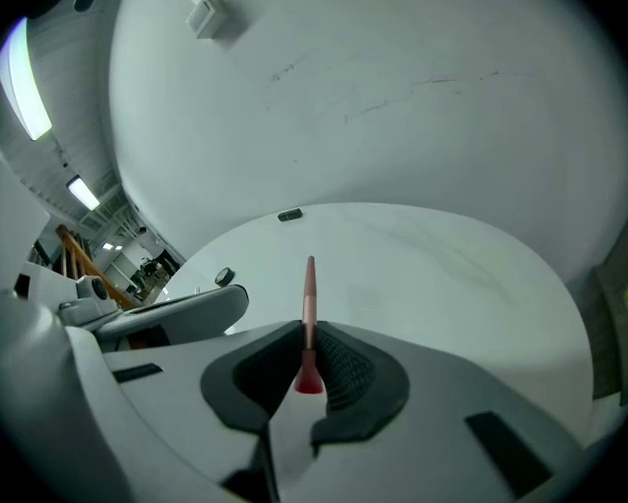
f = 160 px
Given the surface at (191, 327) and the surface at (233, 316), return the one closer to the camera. The surface at (191, 327), it seems.
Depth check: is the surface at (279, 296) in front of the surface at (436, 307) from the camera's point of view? No
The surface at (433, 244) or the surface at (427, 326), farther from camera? Probably the surface at (433, 244).
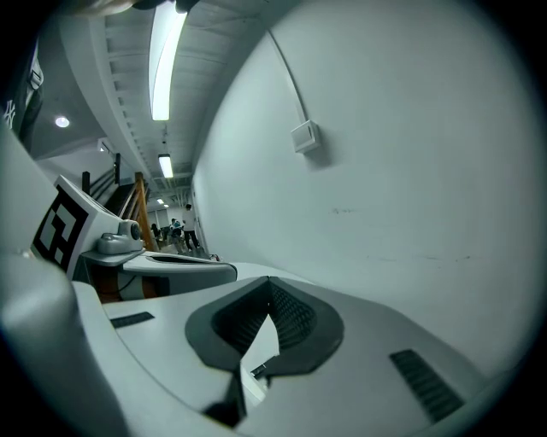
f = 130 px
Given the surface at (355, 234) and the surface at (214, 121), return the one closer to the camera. The surface at (355, 234), it seems.
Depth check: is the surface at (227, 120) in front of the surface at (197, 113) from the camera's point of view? Yes
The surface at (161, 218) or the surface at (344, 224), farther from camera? Probably the surface at (161, 218).
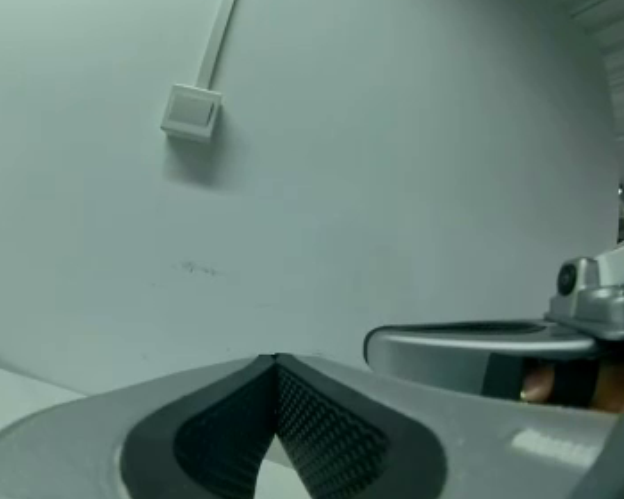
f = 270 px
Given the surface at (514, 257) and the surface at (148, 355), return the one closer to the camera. The surface at (148, 355), it seems.
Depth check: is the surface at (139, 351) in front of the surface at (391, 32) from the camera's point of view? Yes
